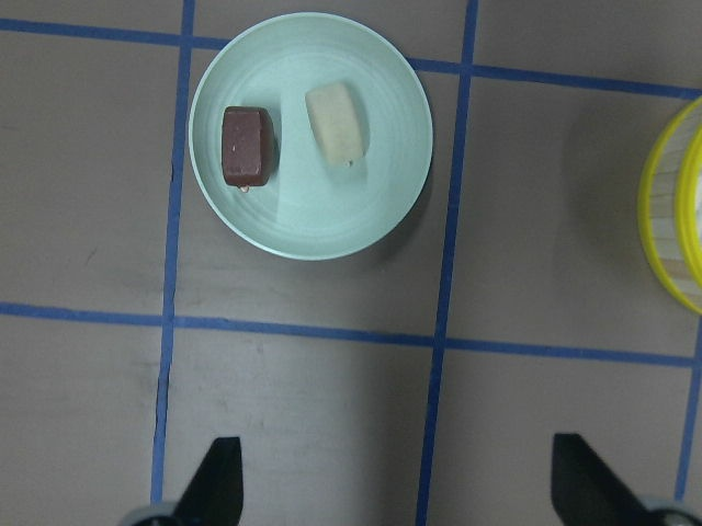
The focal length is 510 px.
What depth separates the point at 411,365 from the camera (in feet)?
1.503

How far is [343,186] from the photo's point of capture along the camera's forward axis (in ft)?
1.445

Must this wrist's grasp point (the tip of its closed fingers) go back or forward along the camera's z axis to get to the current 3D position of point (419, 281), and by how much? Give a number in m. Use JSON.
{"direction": "forward", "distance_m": 0.293}

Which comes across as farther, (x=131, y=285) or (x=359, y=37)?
(x=131, y=285)

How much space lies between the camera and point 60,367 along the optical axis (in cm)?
44.8

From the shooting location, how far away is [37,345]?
445mm

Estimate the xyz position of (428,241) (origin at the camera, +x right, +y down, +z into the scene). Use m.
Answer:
(0.064, -0.018, 0.451)

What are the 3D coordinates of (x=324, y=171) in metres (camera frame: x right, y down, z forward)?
(-0.027, -0.079, 0.440)

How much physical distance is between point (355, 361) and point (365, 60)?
26.1 cm

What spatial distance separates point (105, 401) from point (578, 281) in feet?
1.433

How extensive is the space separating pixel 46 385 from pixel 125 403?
0.233ft

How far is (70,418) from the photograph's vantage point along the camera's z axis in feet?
1.480

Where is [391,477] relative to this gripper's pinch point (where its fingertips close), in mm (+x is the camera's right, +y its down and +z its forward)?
(20, 139, 304)

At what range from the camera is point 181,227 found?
443 millimetres

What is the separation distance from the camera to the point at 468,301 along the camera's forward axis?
0.456 metres

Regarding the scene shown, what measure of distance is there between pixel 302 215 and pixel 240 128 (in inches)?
3.52

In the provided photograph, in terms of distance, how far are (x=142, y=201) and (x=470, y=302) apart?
0.991 feet

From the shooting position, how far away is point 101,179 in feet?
1.435

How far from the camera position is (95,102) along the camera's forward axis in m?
0.433

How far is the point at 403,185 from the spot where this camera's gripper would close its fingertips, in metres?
0.298

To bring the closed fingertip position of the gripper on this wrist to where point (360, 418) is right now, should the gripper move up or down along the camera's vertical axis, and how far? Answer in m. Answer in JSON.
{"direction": "down", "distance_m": 0.083}

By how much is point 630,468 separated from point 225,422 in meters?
0.376

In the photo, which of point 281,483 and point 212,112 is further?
point 281,483

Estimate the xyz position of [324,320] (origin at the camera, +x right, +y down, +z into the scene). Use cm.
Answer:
(-2.8, 5.2, 45.3)

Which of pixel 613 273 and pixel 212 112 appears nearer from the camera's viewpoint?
pixel 212 112
